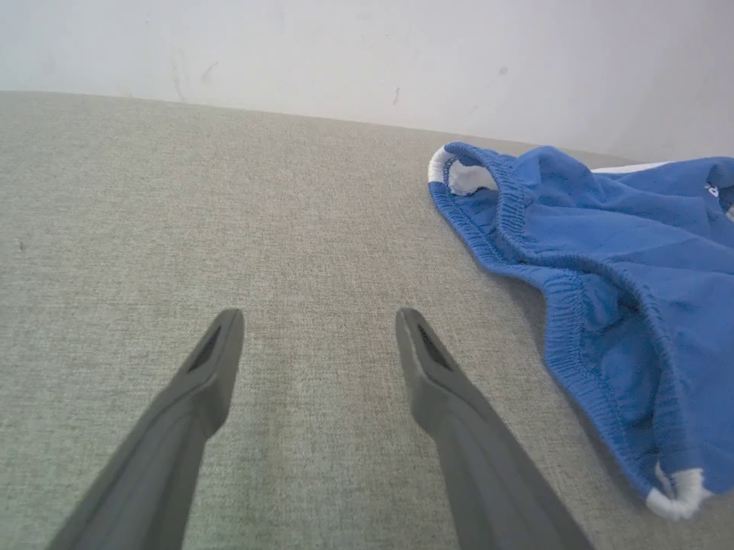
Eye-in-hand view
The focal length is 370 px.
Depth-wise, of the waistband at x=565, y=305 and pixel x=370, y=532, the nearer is pixel x=370, y=532.
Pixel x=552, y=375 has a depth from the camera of 170 mm.
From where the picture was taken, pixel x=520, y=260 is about 198 mm away.
